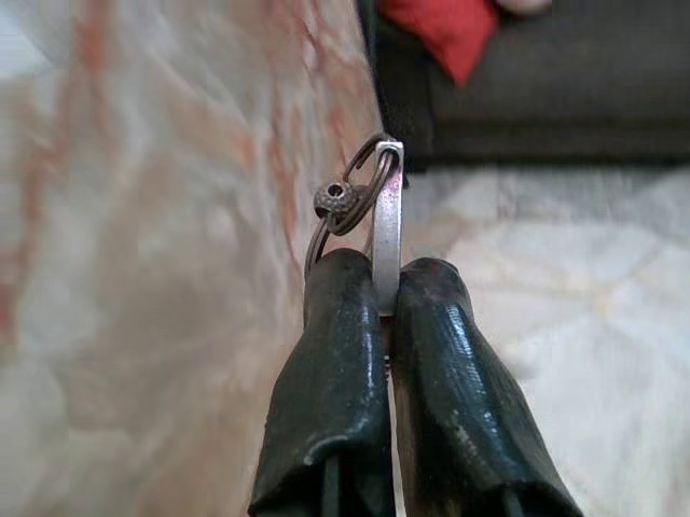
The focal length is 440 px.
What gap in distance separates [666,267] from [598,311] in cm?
21.0

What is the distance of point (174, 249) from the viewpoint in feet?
0.794

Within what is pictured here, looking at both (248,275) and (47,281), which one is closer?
(47,281)

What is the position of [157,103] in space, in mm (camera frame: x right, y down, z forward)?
(-101, -80, 230)

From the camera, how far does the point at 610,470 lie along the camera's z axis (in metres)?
0.778

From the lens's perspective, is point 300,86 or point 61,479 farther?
point 300,86

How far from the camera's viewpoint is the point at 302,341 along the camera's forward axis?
0.070 metres

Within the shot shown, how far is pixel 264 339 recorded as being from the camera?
0.332m

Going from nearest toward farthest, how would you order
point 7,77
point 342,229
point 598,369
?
point 342,229 < point 7,77 < point 598,369

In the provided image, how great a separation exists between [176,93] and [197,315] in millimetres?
127

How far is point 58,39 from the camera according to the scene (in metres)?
0.180

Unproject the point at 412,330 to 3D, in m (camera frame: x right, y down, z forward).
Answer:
(0.010, 0.012, 0.072)

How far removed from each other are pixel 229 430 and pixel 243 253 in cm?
11.9

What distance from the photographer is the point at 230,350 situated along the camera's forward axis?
29.1cm

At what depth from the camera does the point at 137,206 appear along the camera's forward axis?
0.218 m

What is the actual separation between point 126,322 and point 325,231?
0.156 meters

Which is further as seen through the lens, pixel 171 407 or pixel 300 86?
pixel 300 86

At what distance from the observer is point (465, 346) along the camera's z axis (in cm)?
6.6

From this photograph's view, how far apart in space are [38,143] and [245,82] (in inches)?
6.38

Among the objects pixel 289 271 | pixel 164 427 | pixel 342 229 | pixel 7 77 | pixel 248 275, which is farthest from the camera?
pixel 289 271

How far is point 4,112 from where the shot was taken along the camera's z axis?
0.527 feet

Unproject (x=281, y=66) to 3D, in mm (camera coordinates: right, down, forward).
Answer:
(-54, -154, 354)

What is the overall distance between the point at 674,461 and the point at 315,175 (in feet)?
2.730
